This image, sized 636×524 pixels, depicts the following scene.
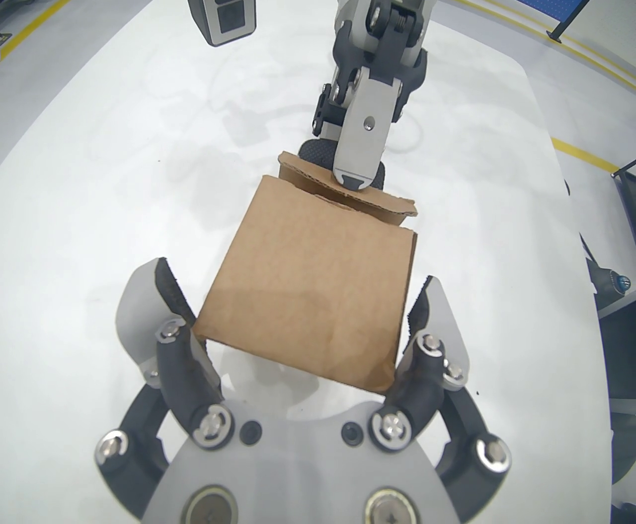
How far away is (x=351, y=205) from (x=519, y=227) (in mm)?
233

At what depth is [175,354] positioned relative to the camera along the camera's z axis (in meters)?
0.071

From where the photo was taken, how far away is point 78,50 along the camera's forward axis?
42.22 inches

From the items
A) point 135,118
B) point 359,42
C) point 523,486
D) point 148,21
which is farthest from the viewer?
point 148,21

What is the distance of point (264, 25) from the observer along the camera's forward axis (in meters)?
0.292

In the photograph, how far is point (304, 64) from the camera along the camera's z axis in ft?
0.902

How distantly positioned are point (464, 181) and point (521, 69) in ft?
1.208

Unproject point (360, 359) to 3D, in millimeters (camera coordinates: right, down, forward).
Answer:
(22, 36, 91)

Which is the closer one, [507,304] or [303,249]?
[303,249]

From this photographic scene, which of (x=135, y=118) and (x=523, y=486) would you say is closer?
(x=523, y=486)

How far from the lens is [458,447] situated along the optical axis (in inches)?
2.68

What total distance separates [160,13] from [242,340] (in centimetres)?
42.9

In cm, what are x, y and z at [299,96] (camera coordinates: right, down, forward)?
(-0.5, -18.7, 25.5)

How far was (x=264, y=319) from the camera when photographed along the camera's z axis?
3.61 inches

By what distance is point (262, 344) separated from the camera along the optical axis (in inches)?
3.49

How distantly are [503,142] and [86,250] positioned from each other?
0.458 meters

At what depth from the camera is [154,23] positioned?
264 mm

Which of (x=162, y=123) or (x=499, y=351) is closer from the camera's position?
(x=499, y=351)

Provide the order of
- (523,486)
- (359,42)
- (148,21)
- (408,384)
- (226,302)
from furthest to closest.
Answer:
(148,21), (523,486), (359,42), (226,302), (408,384)

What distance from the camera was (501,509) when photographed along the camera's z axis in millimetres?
148

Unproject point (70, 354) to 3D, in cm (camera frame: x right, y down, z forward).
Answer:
(-14.9, 5.6, 14.1)

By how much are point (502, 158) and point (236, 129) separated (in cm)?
31.3

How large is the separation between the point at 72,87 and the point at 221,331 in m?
0.313
